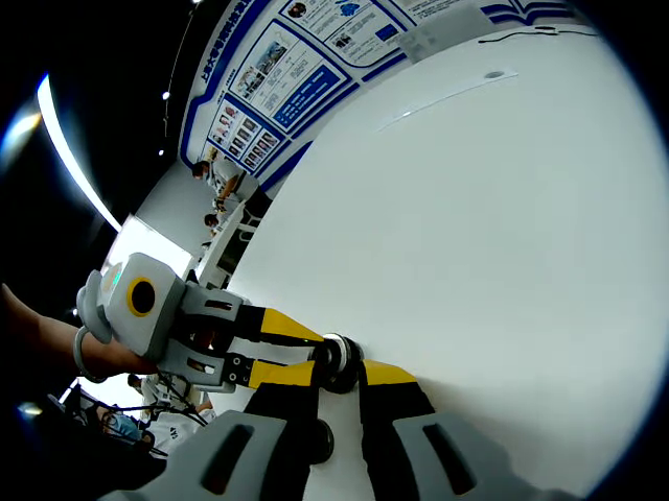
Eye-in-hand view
The camera sees the surface at [370, 282] at a depth of 185 mm.
For the surface at [479, 278] versus the surface at [184, 116], the deeper object is the surface at [184, 116].
From where the picture was taken, the surface at [156, 323] is about 114 mm away.
The surface at [327, 362] lies at roughly 141 mm from the camera.
From the lens, the surface at [293, 158] is about 2690 mm away.
